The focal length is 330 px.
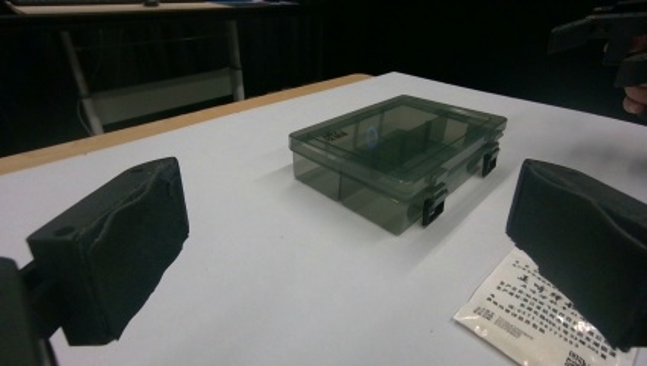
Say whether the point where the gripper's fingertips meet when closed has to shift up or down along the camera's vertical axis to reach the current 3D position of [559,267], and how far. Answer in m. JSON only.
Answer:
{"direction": "down", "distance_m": 0.023}

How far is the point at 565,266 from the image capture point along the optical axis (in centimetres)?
7.0

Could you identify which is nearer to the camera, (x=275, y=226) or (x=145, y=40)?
(x=275, y=226)

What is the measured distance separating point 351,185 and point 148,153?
0.246 meters

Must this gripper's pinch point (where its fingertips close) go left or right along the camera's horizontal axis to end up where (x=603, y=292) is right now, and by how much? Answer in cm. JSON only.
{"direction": "right", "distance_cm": 4.8}

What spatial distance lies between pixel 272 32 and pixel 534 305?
2.334 metres

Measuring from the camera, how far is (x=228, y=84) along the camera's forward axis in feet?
6.099

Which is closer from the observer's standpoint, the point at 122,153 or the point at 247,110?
the point at 122,153

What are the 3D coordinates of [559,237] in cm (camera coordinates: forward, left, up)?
(7.1, -5.1, -1.2)

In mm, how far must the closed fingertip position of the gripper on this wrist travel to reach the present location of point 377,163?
221

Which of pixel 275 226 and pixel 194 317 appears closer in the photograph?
pixel 194 317

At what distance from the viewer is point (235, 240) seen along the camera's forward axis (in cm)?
25.5

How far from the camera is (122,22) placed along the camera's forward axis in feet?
3.108

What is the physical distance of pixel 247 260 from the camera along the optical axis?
0.237 m

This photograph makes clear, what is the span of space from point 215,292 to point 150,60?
1.818 m

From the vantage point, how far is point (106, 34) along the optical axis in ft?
4.949

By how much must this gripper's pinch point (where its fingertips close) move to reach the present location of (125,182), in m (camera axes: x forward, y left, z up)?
(-0.033, 0.050, -0.004)

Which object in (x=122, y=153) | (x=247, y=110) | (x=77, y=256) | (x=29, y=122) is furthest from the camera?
(x=29, y=122)

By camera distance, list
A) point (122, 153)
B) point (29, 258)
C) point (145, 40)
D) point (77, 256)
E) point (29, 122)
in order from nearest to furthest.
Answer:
point (77, 256), point (29, 258), point (122, 153), point (29, 122), point (145, 40)

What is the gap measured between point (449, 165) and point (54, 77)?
67.68 inches

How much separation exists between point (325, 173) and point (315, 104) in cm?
27.1

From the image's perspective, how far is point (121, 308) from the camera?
0.208ft

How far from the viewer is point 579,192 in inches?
2.66

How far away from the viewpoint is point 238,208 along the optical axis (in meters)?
0.290

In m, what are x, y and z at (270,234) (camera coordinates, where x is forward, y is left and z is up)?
(0.262, 0.042, -0.040)

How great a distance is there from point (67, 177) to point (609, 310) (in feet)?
1.334

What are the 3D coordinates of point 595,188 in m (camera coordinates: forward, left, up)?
(0.070, -0.058, -0.001)
